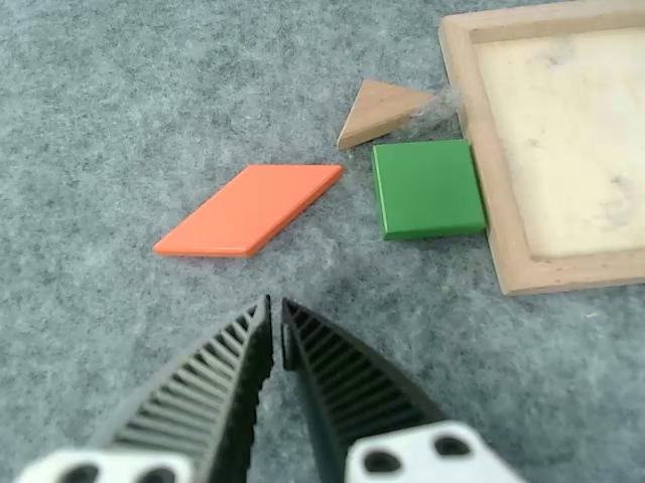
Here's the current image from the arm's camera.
Operator: I want to know how far the orange parallelogram at 249,210 is from the camera.
Robot: 15.7 cm.
Operator: I'm trying to figure out if point 25,53 or point 524,386 is closer to the camera. Which?
Robot: Point 524,386.
Operator: How far is the green square at 428,187 from where the picture was taken?
Robot: 15.4 cm.
